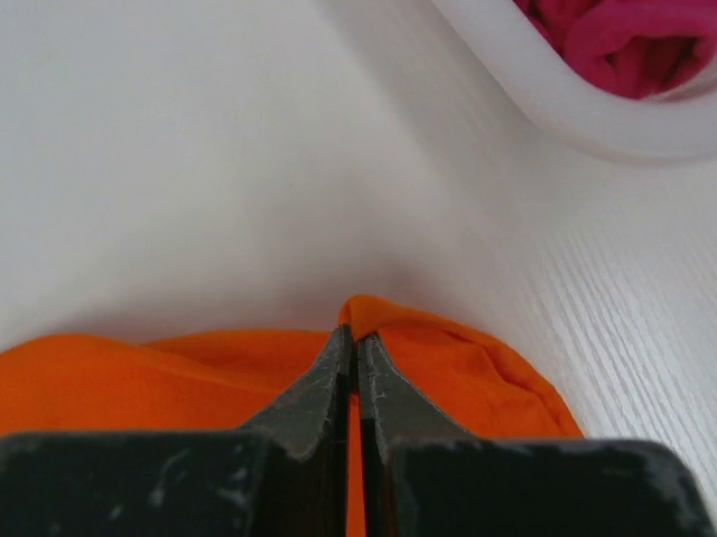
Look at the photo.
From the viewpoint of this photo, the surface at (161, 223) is 24.8cm away.
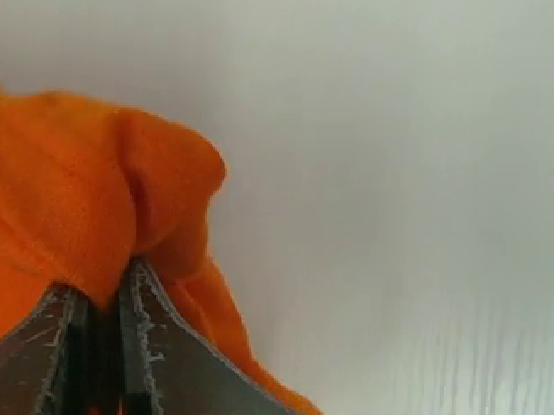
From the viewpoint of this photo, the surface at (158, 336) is 9.9cm away.
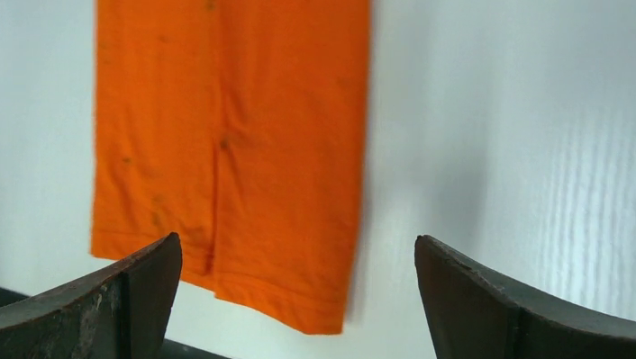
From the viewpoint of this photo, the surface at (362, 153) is 22.5cm away.
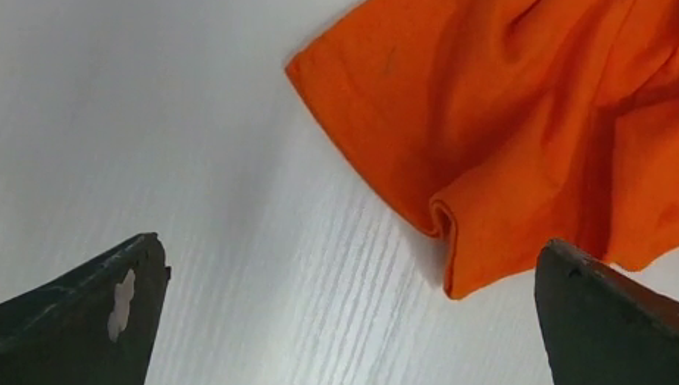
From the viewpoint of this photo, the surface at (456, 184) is 23.2cm away.
